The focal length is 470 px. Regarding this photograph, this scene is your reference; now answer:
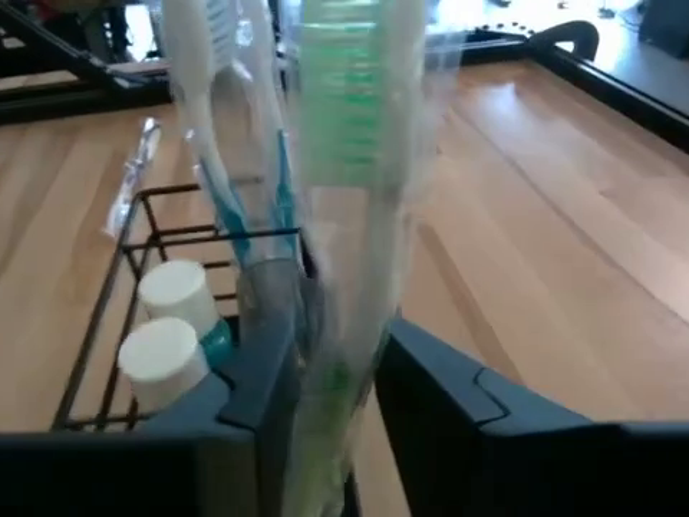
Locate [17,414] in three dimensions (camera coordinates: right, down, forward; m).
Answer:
(-0.171, 0.082, 0.228)

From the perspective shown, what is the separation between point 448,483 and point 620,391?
0.214 m

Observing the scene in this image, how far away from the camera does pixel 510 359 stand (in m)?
0.259

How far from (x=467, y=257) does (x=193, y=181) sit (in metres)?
0.236

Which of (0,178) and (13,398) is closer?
(13,398)

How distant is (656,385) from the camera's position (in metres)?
0.247

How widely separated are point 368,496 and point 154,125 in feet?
1.401

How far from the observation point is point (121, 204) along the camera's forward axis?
0.369 metres

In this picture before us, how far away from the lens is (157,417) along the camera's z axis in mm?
59

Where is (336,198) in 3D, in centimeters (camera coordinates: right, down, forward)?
(-0.2, -1.1, 8.8)

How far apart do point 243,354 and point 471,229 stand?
284 millimetres

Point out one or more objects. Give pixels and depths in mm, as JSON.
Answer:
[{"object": "wrapped green toothbrush", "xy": [355, 171], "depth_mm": 87}]

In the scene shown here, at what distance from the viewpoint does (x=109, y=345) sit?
261 mm

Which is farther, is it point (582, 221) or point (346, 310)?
point (582, 221)

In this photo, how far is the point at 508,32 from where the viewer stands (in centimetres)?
60.2

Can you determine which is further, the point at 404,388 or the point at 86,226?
the point at 86,226

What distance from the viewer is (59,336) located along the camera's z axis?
0.265 meters

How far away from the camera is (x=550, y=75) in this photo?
543 mm
